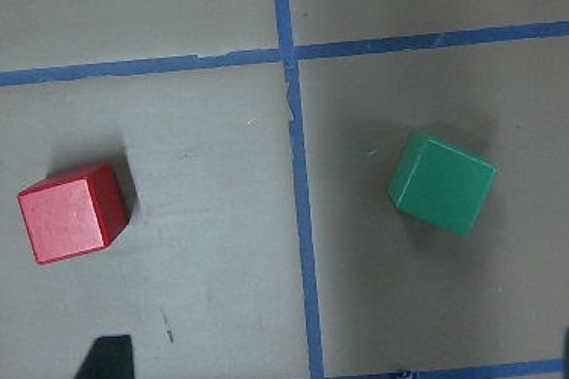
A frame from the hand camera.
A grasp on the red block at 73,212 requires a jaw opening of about 6.6 centimetres.
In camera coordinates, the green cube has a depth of 44.4 centimetres.
